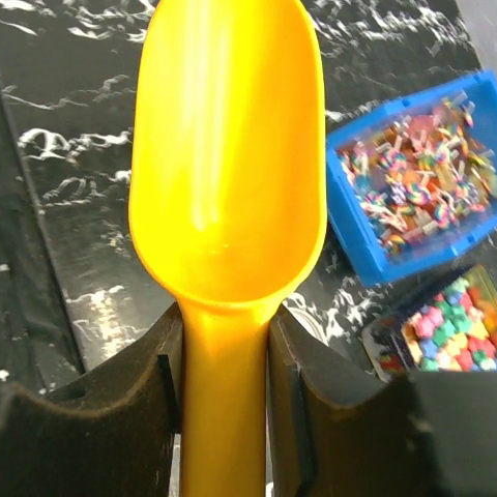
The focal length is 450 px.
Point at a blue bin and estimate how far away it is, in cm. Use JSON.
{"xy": [495, 129], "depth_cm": 51.0}
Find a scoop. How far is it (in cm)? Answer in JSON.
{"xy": [227, 207], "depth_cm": 15.3}
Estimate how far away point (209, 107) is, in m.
0.155
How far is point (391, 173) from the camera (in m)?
0.482
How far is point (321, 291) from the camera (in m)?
0.463
